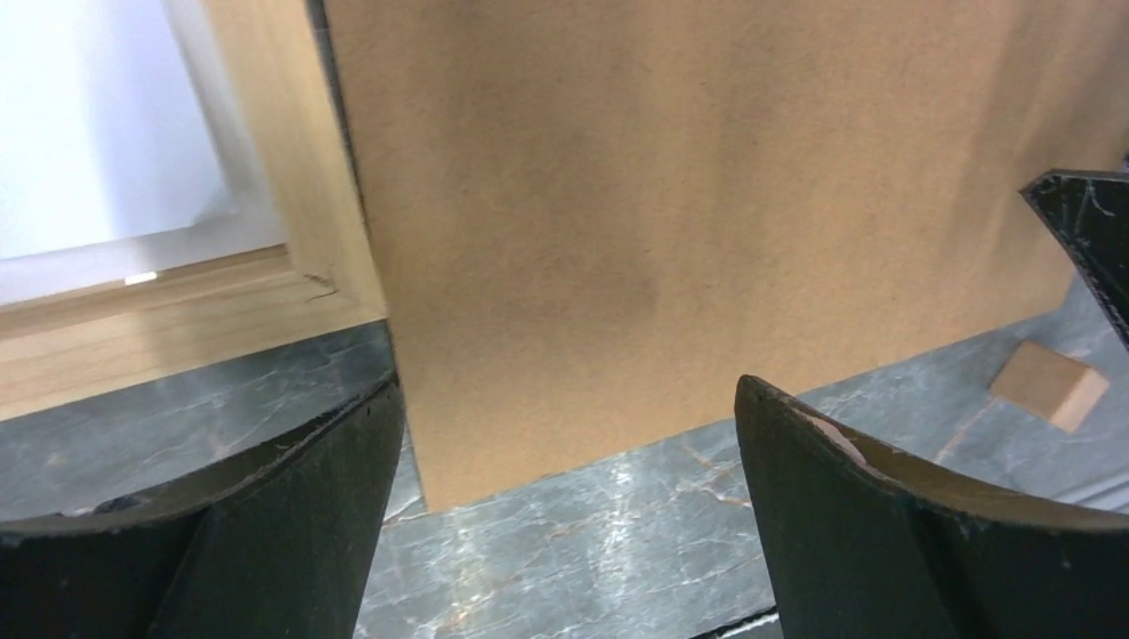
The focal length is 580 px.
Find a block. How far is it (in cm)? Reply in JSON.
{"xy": [1044, 380], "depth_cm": 26.7}
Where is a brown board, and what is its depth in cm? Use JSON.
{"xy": [687, 187], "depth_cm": 16.0}
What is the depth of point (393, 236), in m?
0.133
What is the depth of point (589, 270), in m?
0.159
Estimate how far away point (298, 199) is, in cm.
11.3
